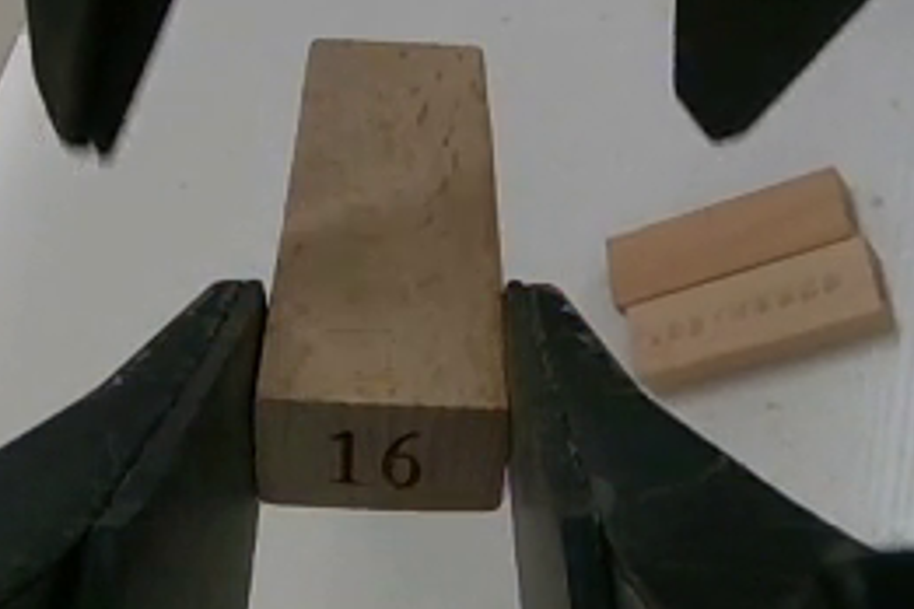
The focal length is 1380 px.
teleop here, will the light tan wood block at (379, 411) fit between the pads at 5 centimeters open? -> yes
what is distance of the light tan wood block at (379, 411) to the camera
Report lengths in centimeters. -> 13.0
